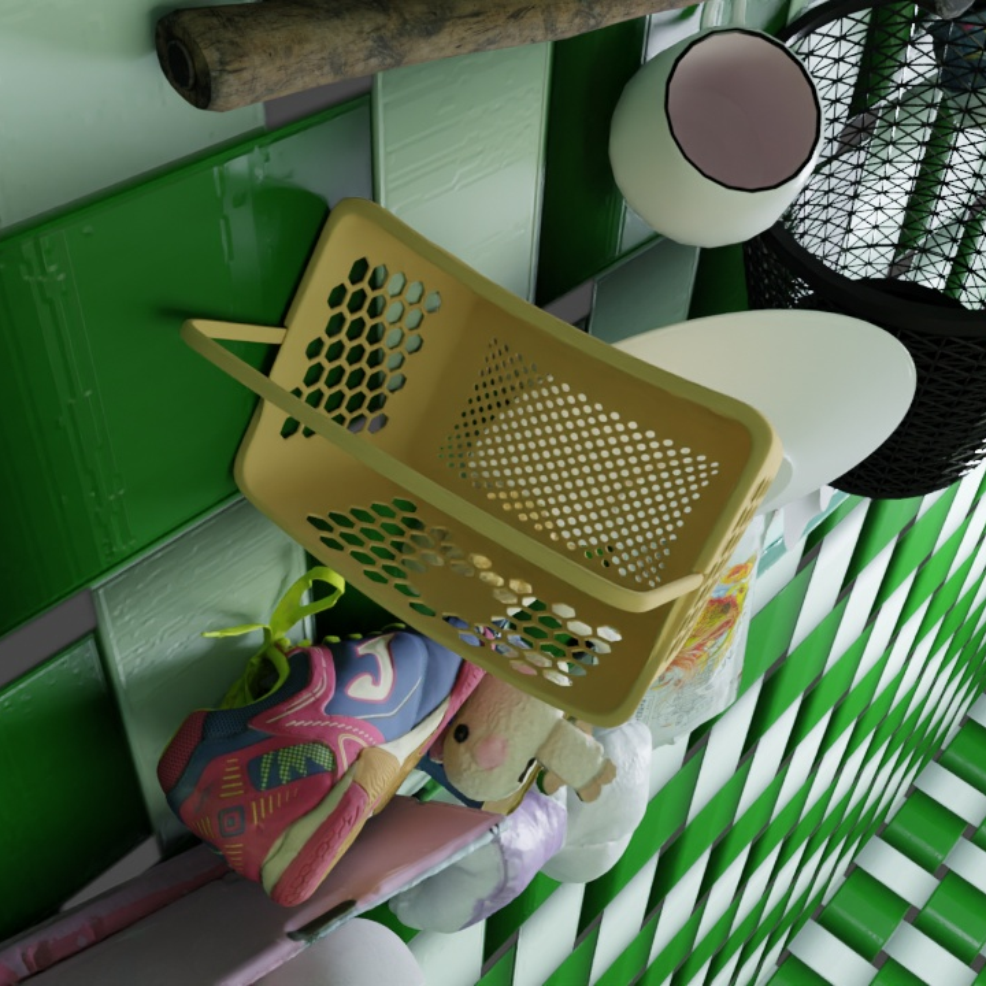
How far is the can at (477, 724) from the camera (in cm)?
74.3
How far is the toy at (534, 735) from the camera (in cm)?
66.5
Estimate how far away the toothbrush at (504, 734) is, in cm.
80.9
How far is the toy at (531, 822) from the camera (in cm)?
86.0
